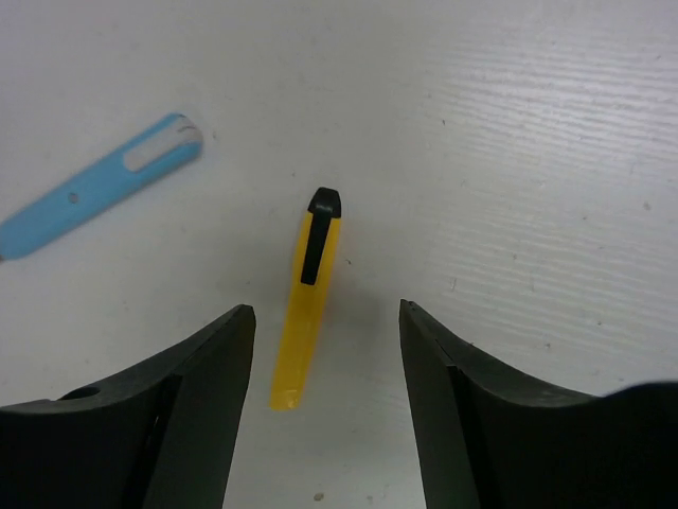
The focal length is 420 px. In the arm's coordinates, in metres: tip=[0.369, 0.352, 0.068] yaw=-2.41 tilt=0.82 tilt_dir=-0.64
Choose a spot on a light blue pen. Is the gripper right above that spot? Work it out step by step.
Light blue pen: pixel (171, 143)
Where the gripper would land: (344, 296)
Offset right in the image ≈ -0.069 m
Offset up in the image ≈ 0.066 m
Image right, in the arm's axes = (cos(yaw), sin(yaw)) = (cos(-2.41), sin(-2.41)) = (-0.744, -0.668)
Image up, in the arm's axes = (-sin(yaw), cos(yaw)) = (0.668, -0.744)
Move = offset right × image right + offset up × image up = -0.069 × (-0.744, -0.668) + 0.066 × (0.668, -0.744) = (0.095, -0.003) m
New position = tip + move = (0.369, 0.352) + (0.095, -0.003) = (0.464, 0.349) m
Length of the move = √(0.095² + (-0.003)²) = 0.095 m
Lined up (within 0.02 m)? 0.095 ≥ 0.02, so no
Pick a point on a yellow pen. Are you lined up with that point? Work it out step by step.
Yellow pen: pixel (316, 246)
Where the gripper would land: (344, 296)
Offset right in the image ≈ -0.008 m
Offset up in the image ≈ 0.022 m
Image right, in the arm's axes = (cos(yaw), sin(yaw)) = (cos(-2.41), sin(-2.41)) = (-0.744, -0.668)
Image up, in the arm's axes = (-sin(yaw), cos(yaw)) = (0.668, -0.744)
Move = offset right × image right + offset up × image up = -0.008 × (-0.744, -0.668) + 0.022 × (0.668, -0.744) = (0.021, -0.011) m
New position = tip + move = (0.369, 0.352) + (0.021, -0.011) = (0.390, 0.341) m
Length of the move = √(0.021² + (-0.011)²) = 0.024 m
Lined up (within 0.02 m)? 0.024 ≥ 0.02, so no
